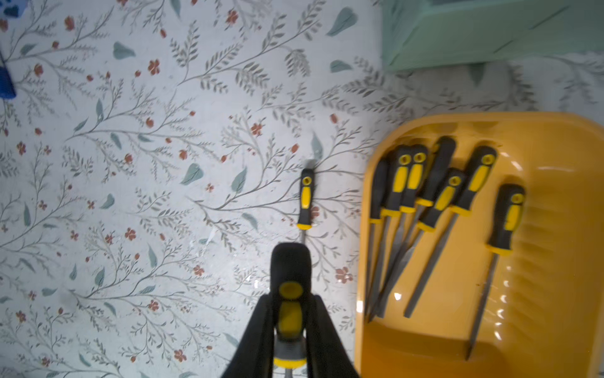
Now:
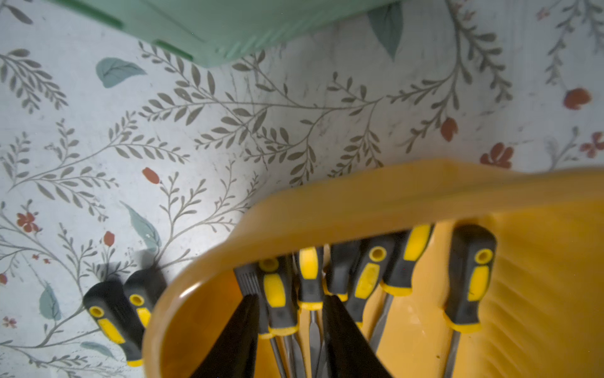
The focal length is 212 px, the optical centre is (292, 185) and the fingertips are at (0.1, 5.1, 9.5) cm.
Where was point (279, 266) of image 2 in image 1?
[409, 162]
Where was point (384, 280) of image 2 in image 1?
[454, 203]
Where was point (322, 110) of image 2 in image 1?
[435, 104]
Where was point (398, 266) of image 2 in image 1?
[464, 193]
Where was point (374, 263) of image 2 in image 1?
[451, 186]
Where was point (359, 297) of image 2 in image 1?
[437, 209]
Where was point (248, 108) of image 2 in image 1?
[396, 95]
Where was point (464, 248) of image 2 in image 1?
[505, 193]
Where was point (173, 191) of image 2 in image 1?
[341, 129]
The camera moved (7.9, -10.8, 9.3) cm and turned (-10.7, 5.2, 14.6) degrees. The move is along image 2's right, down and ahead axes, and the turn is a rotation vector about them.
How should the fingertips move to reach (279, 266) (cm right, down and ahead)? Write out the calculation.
Same point in image 1: (409, 162)
Lens distortion: small
With the camera's turn undone = (409, 162) rotated by (10.7, -5.2, -14.6) degrees = (376, 96)
Parallax in y = 96 - 266 = -170 px
Pixels from centre = 96 - 185 = -89 px
Depth = (focal length * move down - pixels from centre * move ahead) / parallax = (212 * (-10.8) - (-89) * 9.3) / (-170) = (-2289.6 - (-827.7)) / (-170) = -1461.9 / (-170) = 8.6 cm
Right of the camera ~ -0.5 cm
Down from the camera ~ 3.1 cm
From the fingertips = (right, down, depth) - fingertips = (-0.5, 3.1, 8.6) - (0.1, 5.1, 9.5) = (-0.6, -2.0, -0.9) cm
If I closed now, would that point be between the fingertips? no
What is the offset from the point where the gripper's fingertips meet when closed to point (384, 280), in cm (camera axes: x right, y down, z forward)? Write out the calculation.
Same point in image 1: (454, 203)
Lens distortion: small
With the camera's turn undone = (454, 203) rotated by (10.7, -5.2, -14.6) degrees = (423, 126)
Parallax in y = 126 - 280 = -154 px
Pixels from centre = 126 - 185 = -59 px
Depth = (focal length * move down - pixels from centre * move ahead) / parallax = (212 * (-10.8) - (-59) * 9.3) / (-154) = (-2289.6 - (-548.7)) / (-154) = -1740.9 / (-154) = 11.3 cm
Right of the camera ~ 4.9 cm
Down from the camera ~ 4.7 cm
From the fingertips = (right, down, depth) - fingertips = (4.9, 4.7, 11.3) - (0.1, 5.1, 9.5) = (4.8, -0.4, 1.8) cm
If I closed now, would that point be between the fingertips? no
